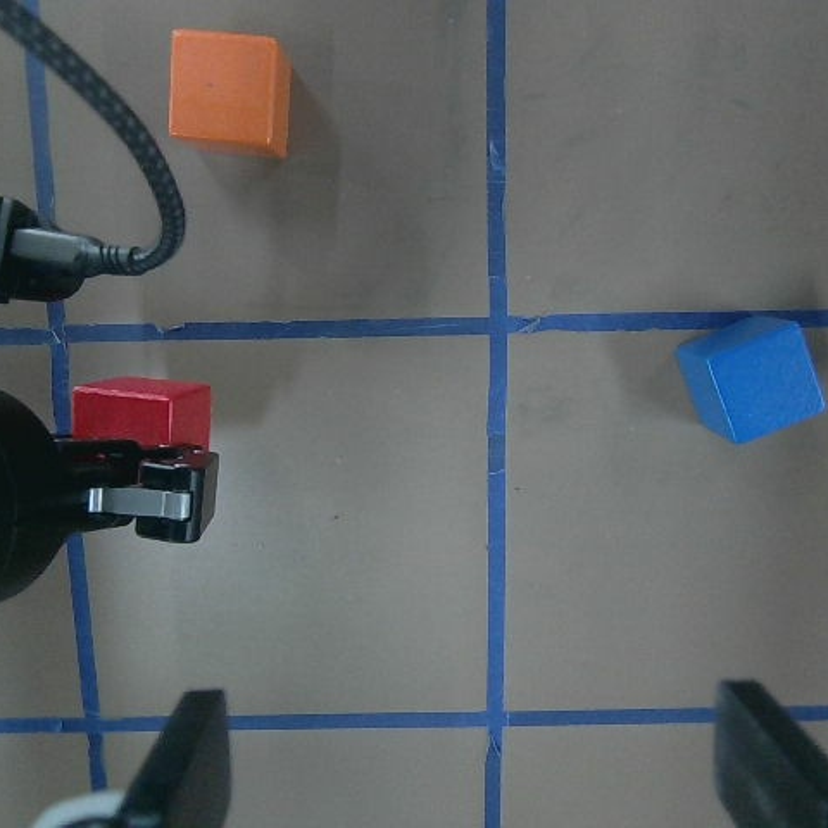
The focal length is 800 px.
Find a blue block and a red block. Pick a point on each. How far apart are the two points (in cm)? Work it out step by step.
Blue block: at (751, 375), depth ≈ 39.7 cm
Red block: at (152, 413), depth ≈ 34.5 cm
Gap across the image ≈ 28.2 cm
Depth gap = 39.7 − 34.5 = 5.2 cm
Distance = √(gap across the image² + depth gap²) = √(28.2² + 5.2²) = 28.7 cm
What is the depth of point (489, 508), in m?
0.46
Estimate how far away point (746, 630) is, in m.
0.47
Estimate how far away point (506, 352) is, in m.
0.45
